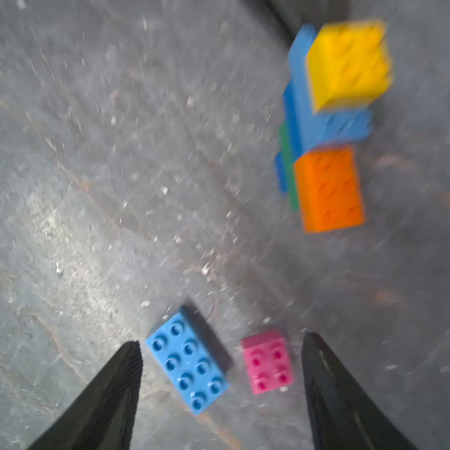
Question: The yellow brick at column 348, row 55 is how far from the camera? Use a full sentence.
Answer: The yellow brick at column 348, row 55 appears at a camera distance of 125 mm.

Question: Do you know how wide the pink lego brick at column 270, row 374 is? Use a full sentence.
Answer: The pink lego brick at column 270, row 374 is roughly 32 mm across.

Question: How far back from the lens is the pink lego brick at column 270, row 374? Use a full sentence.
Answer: The camera's distance to the pink lego brick at column 270, row 374 comes out to 187 mm.

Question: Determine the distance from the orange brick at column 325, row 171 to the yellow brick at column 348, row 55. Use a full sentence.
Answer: The distance separating the orange brick at column 325, row 171 and the yellow brick at column 348, row 55 is roughly 59 mm.

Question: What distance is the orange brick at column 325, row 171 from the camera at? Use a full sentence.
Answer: Measured from the camera, the orange brick at column 325, row 171 is 159 mm away.

